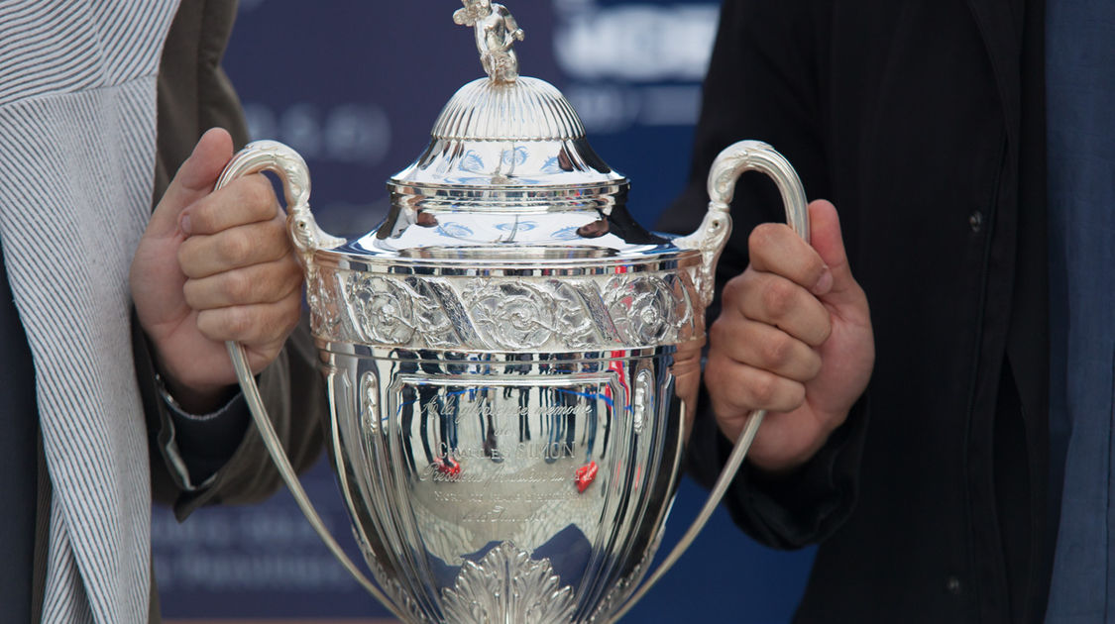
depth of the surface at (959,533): 96.6 cm
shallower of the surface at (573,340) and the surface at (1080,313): the surface at (573,340)
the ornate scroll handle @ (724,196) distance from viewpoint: 83.4 cm
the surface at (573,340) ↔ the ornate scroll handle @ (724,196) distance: 11.4 cm
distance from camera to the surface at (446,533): 81.6 cm
